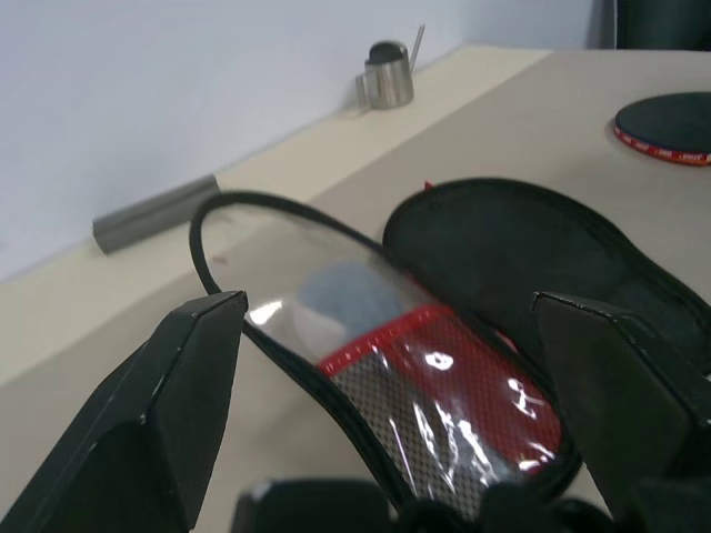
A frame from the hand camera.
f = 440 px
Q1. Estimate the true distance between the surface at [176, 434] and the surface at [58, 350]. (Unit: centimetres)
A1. Close to 41.2 centimetres.

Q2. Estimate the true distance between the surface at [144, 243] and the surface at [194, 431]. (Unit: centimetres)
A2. Close to 50.1 centimetres.

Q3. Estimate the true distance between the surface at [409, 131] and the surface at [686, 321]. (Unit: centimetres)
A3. Close to 40.5 centimetres.

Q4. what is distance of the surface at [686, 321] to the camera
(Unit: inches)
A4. About 10.5 inches.

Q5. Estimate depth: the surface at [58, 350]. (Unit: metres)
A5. About 0.393 metres from the camera.

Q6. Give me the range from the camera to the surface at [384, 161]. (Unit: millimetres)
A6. Maybe 524 millimetres.

